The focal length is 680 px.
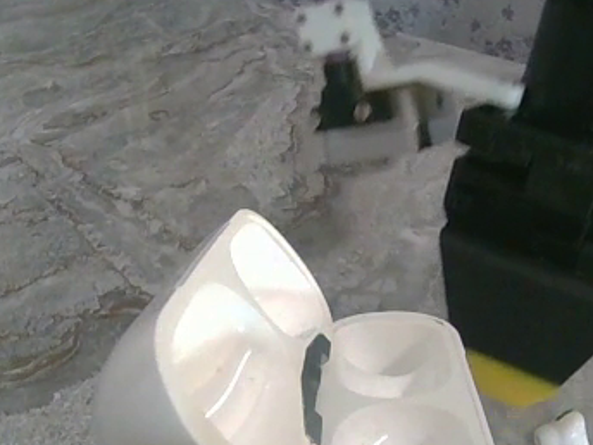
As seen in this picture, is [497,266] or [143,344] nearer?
[143,344]

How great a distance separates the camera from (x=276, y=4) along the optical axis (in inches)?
25.02

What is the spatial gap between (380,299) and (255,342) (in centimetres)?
26.9

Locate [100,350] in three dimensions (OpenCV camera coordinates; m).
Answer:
(-0.084, 0.056, 0.298)

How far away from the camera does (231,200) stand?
393mm

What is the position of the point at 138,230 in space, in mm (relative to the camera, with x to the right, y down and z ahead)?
(-81, 5, 367)

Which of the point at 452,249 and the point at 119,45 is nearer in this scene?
the point at 452,249

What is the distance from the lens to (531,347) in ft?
0.594

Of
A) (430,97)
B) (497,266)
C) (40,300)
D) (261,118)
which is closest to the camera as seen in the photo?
(497,266)

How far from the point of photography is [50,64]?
50.7cm

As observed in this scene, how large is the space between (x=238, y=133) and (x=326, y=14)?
0.816 feet

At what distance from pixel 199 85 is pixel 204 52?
5.5 centimetres

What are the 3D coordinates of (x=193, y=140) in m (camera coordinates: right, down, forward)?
(-0.063, -0.050, 0.442)

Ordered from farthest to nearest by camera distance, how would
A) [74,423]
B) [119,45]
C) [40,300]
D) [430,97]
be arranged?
[119,45] > [40,300] > [74,423] > [430,97]

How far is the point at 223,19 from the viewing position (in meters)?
0.596

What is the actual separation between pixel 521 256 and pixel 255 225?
0.113 metres

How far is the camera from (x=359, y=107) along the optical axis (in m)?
0.210

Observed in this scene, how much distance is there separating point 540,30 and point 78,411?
21.9 cm

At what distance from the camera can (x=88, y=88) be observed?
484 millimetres

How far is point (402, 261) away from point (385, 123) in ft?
0.535

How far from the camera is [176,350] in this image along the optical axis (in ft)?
0.205

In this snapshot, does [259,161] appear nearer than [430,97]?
No

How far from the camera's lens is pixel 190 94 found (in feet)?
1.605
